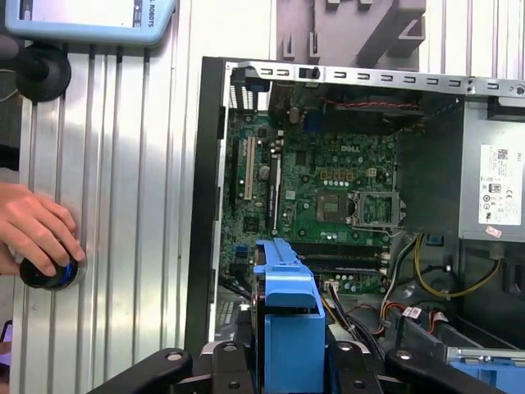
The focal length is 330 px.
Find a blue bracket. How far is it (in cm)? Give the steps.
Location: (294, 336)
Endpoints: (265, 318), (323, 313)
Size in the image = √((323 - 265)² + (318 - 313)²) = 58 px
Actual size ≈ 2.1 cm
Distance = focal length × actual size / size in the image = 330 × 2.1 / 58 = 11.9 cm
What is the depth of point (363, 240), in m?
0.454
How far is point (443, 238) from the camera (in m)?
0.466
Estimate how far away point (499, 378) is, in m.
0.300
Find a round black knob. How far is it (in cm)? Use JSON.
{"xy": [34, 278], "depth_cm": 41.1}
